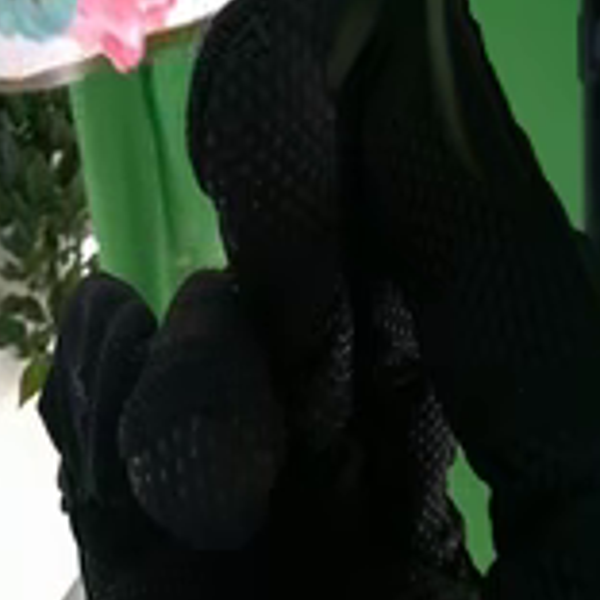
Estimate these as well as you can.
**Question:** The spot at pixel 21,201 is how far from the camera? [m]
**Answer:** Roughly 2.45 meters.

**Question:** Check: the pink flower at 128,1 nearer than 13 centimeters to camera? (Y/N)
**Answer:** N.

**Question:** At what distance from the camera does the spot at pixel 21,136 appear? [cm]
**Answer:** Roughly 249 centimeters.

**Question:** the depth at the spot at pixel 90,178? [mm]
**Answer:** Roughly 1281 millimeters.

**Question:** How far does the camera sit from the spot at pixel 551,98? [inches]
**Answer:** Roughly 44 inches.

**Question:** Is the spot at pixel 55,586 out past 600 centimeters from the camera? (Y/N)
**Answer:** N.

